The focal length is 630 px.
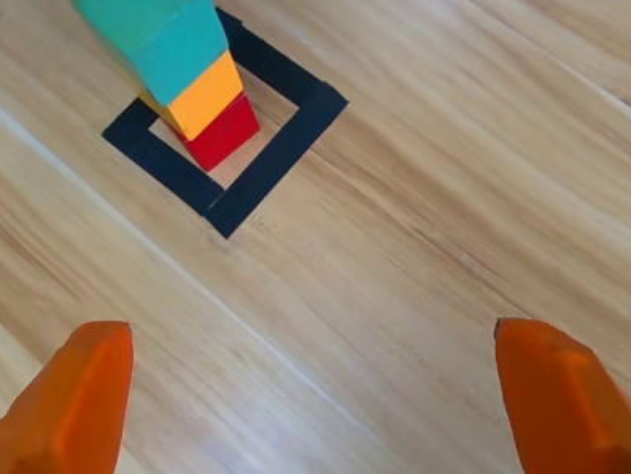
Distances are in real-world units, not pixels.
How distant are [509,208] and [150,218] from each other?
193 mm

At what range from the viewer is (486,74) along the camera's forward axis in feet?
1.171

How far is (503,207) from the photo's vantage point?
335mm

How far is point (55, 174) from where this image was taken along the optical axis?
0.366 metres

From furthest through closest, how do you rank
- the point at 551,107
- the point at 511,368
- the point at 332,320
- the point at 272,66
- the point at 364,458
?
1. the point at 272,66
2. the point at 551,107
3. the point at 332,320
4. the point at 364,458
5. the point at 511,368

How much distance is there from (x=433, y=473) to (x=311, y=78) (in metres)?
0.223

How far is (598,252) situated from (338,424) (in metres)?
0.157

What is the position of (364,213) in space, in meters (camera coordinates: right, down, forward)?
(0.026, -0.012, 0.341)

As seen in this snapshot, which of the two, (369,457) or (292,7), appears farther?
(292,7)

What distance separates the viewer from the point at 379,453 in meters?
0.305

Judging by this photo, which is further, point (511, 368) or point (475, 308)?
point (475, 308)

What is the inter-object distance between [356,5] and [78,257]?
0.700ft

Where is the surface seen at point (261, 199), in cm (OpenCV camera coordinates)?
(-3.0, -2.0, 34.9)

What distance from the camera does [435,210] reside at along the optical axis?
33.8cm

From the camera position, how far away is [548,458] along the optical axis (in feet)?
0.383

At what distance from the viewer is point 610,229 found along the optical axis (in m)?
0.326

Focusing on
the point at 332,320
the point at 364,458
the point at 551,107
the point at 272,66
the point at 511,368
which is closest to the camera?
the point at 511,368

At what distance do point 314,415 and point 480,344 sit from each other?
0.091 m

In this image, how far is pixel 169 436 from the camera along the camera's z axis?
12.46 inches

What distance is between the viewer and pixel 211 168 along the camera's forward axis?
0.355m

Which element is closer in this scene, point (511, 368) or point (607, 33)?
point (511, 368)

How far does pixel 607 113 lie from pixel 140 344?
275 mm

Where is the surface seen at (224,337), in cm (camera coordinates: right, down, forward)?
(-4.8, 5.3, 32.9)
